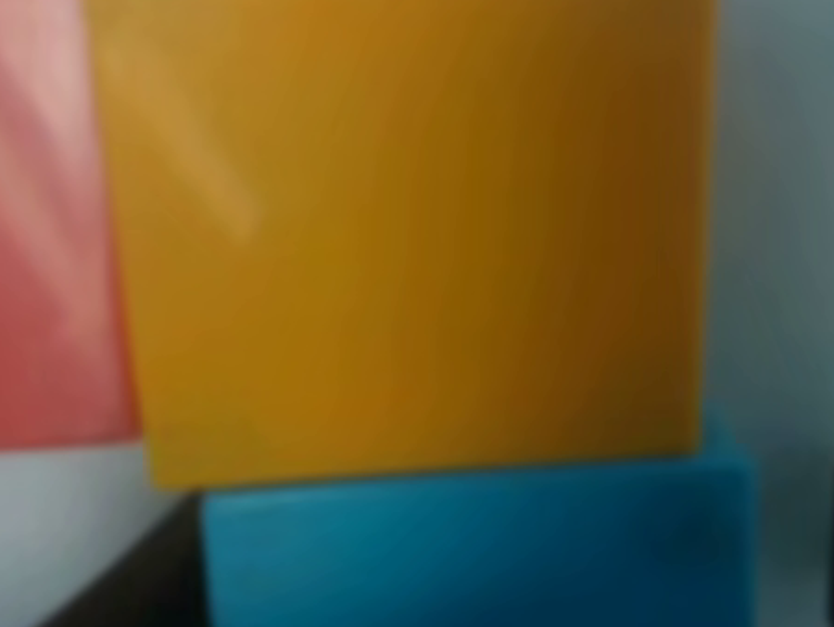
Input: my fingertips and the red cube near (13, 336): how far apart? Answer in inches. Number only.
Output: 2.2
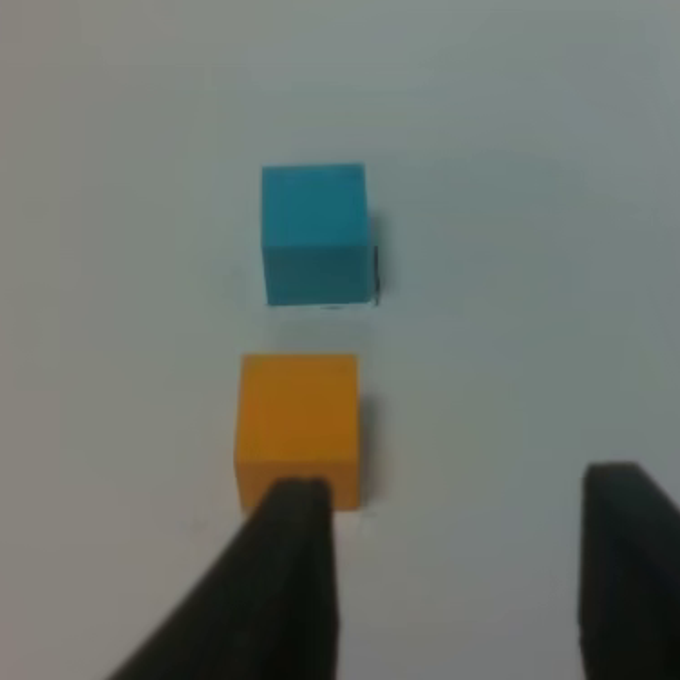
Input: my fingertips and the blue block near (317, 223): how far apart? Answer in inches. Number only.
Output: 11.4
